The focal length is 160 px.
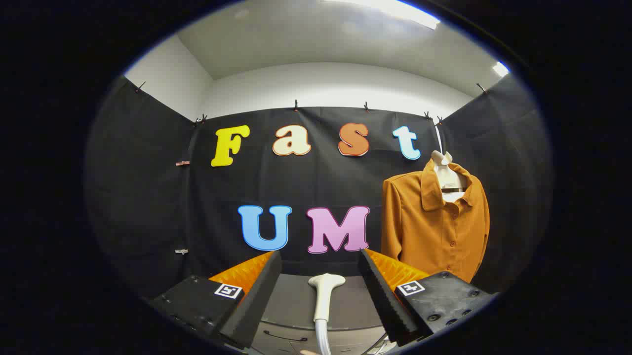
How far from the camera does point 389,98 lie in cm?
111.1

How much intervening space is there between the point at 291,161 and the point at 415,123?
1035mm

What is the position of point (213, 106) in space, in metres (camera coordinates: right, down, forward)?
(-0.997, -0.832, 1.098)

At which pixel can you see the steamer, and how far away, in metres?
(323, 296), 0.340 metres

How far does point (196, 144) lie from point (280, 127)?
688 millimetres

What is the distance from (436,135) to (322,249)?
1308 mm

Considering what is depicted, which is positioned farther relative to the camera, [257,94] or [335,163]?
[257,94]

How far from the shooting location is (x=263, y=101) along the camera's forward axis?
42.69 inches

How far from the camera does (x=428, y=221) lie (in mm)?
356

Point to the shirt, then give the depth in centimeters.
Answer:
(434, 227), 34.9 centimeters

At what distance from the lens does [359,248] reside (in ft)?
2.834

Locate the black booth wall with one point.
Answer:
(148, 197)

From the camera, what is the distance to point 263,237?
878 millimetres

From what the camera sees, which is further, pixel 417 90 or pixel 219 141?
pixel 417 90

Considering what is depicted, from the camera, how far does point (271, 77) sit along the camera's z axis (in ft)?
3.786

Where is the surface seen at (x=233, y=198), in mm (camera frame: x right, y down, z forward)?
(-536, 106, 902)

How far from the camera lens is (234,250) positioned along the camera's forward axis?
2.780ft

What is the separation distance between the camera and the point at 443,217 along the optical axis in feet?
1.143

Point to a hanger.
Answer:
[446,173]

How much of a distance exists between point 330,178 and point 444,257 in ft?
2.486
